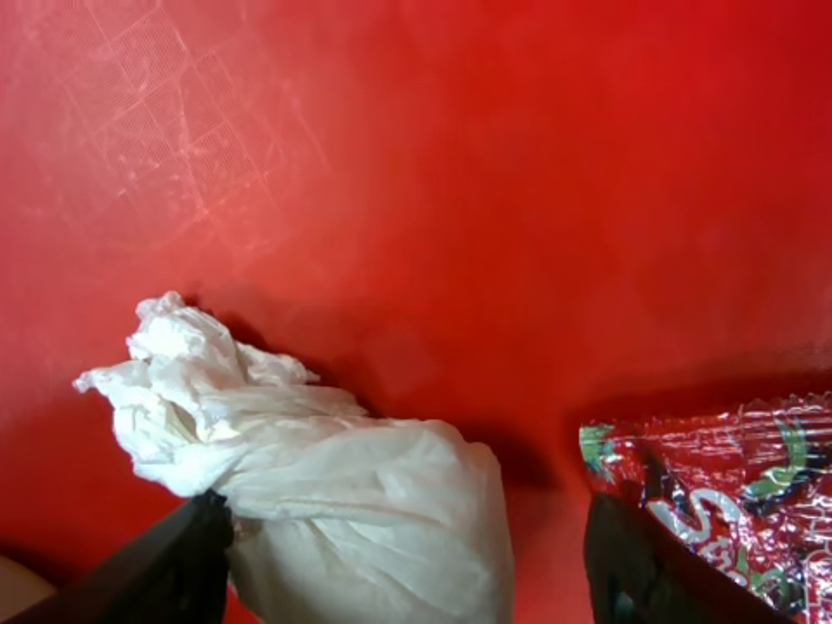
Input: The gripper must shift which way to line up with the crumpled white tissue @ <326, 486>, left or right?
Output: Easy: left.
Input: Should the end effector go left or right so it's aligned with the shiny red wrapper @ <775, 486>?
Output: Hmm, right.
